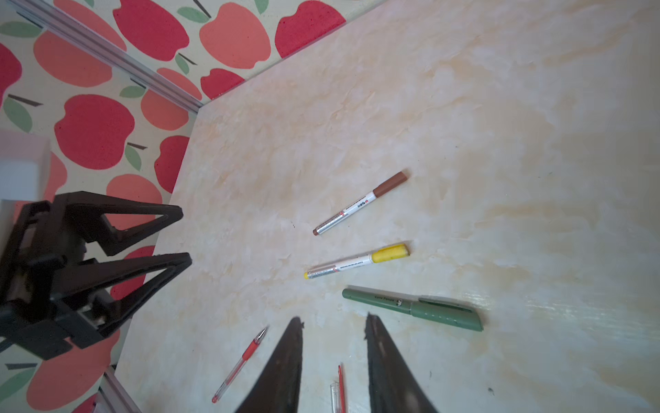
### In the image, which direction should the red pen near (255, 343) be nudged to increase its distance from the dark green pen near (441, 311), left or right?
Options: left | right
left

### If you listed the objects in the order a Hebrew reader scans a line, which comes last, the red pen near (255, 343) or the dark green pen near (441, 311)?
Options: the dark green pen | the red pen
the red pen

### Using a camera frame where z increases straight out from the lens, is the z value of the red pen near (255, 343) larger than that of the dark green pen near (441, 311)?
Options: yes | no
yes

